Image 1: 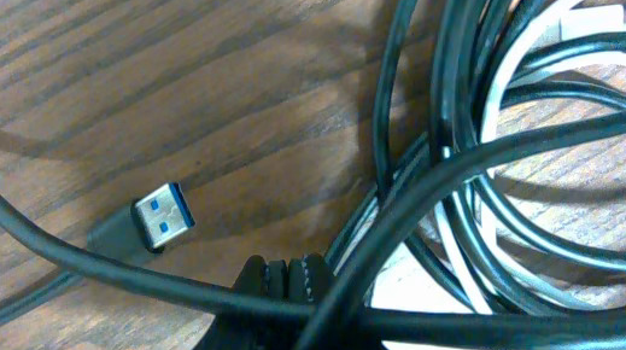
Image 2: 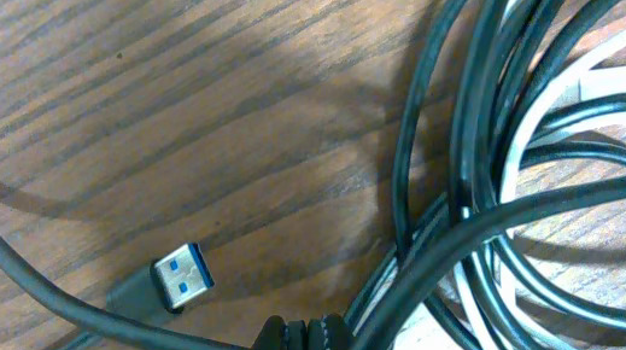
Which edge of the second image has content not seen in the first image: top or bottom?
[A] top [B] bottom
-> A
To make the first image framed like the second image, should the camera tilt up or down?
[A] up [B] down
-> A
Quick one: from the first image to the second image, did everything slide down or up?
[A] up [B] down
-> B
